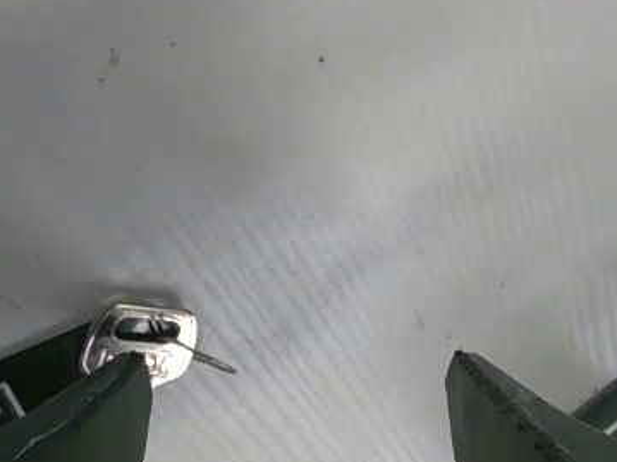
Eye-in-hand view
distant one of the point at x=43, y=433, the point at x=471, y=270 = point at x=471, y=270
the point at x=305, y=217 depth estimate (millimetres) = 173
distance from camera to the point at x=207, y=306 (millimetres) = 172
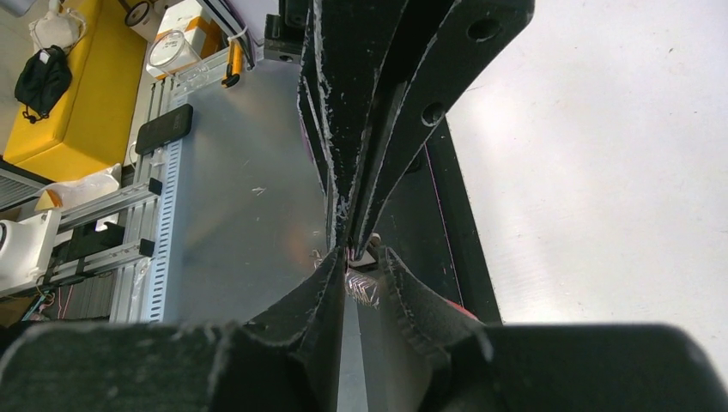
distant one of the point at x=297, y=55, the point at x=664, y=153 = point at x=664, y=153
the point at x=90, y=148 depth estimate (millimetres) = 2017
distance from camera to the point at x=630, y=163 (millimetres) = 410
